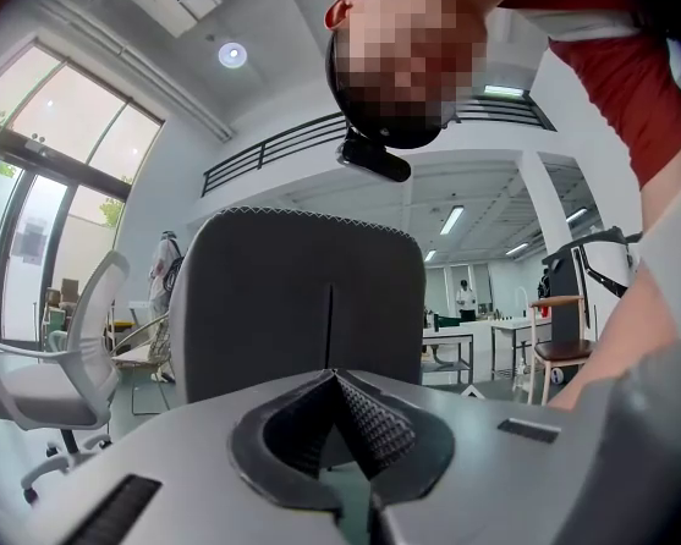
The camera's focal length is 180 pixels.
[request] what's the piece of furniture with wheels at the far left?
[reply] a white office chair
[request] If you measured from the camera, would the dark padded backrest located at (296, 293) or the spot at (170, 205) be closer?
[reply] dark padded backrest located at (296, 293)
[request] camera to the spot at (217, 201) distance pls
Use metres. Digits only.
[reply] 2.81
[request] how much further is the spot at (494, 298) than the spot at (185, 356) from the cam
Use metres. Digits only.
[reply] 5.33
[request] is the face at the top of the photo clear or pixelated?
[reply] pixelated
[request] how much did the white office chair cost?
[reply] the photo can't tell me what the chair cost.
